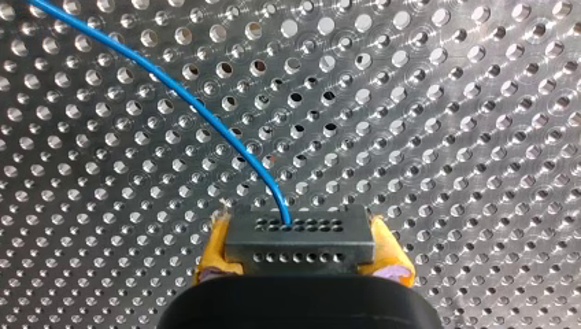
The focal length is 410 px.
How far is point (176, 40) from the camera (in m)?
0.235
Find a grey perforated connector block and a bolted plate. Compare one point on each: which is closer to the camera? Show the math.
Grey perforated connector block: at (324, 244), depth ≈ 11.1 cm
Bolted plate: at (398, 103), depth ≈ 24.1 cm
Depths: 11.1 < 24.1
Closer to the camera: grey perforated connector block
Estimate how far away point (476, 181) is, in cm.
26.1
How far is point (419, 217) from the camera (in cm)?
27.6
